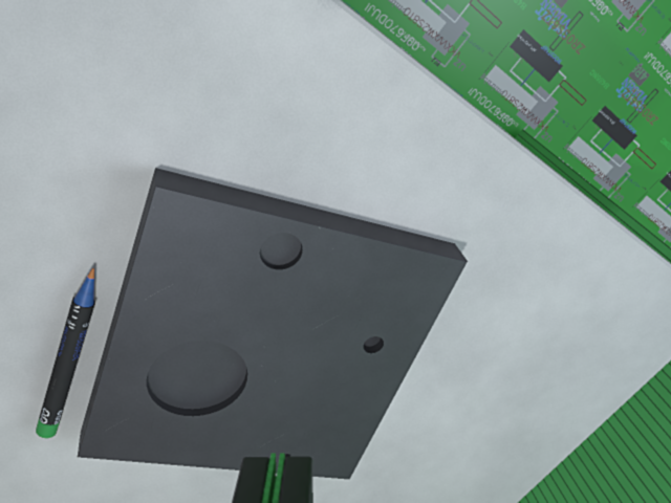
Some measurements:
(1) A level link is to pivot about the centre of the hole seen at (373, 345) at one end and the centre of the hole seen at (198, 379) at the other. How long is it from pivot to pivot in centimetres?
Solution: 9.4 cm.
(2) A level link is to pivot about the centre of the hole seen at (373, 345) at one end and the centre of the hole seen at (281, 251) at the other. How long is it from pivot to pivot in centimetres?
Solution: 8.1 cm.
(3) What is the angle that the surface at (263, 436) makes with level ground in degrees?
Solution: 0°.
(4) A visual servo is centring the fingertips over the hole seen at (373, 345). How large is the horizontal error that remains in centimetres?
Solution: 16.1 cm.
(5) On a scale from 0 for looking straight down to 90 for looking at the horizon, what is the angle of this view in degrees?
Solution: 34°.
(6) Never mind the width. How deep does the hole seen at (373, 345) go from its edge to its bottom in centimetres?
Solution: 0.6 cm.
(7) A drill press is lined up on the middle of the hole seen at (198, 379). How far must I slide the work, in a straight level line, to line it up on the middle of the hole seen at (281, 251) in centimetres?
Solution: 8.5 cm.
